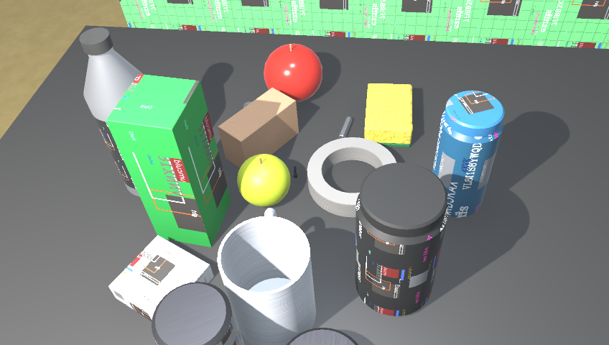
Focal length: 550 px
- Depth comparison between the mug at <268, 267> and the box at <259, 127>: which is farther? Tell me briefly.
- The more distant is the box.
- I want to know how far the jar at <398, 237> is from the box at <259, 127>. Tell me briefly.
- Close to 27.9 centimetres.
- From the camera, how far is the jar at <398, 237>? Tell me briefly.
- Approximately 46.3 centimetres.
- Which one is farther, camera-wise: the spot at <166, 53> or the spot at <140, 181>? Tell me briefly.
- The spot at <166, 53> is the farther one.
- Find out if the spot at <230, 320> is farther than 100 centimetres from the camera
True or false?
- false
- Determine whether the spot at <0, 4> is positioned farther from the camera than the spot at <201, 156>. True or false?
- true
- Please report the distance between the lens and the spot at <321, 266>. Tell me briefly.
- Estimated at 61.0 centimetres.
